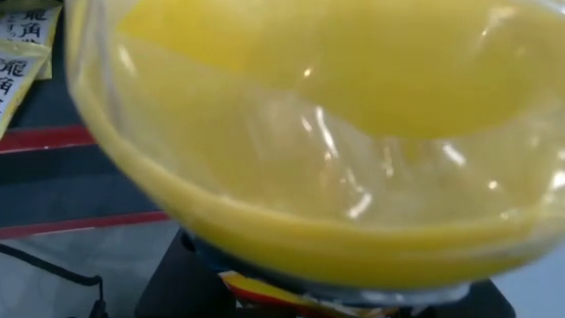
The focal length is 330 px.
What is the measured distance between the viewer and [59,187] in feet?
3.070

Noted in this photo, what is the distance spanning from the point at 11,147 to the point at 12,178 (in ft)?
1.604

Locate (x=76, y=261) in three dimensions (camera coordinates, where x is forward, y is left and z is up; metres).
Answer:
(0.973, 0.606, -0.302)

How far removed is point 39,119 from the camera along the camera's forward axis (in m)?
0.573

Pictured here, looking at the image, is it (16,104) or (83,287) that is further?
(83,287)

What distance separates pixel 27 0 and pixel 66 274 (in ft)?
2.352

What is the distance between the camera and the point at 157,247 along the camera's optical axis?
100.4 centimetres

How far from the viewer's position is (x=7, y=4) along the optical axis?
25.61 inches

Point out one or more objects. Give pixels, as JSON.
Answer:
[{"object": "yellow lid", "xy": [329, 134]}]

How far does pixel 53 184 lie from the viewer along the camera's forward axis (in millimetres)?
936

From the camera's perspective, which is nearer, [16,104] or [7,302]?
[16,104]

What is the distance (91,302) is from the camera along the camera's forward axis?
3.075 feet

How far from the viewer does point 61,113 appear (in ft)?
1.907

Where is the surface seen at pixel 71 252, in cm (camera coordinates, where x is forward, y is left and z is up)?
(98.0, 62.5, -27.7)

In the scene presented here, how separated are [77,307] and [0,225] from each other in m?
0.306

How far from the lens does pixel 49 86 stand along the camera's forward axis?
602 millimetres

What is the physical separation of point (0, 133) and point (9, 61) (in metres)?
0.142
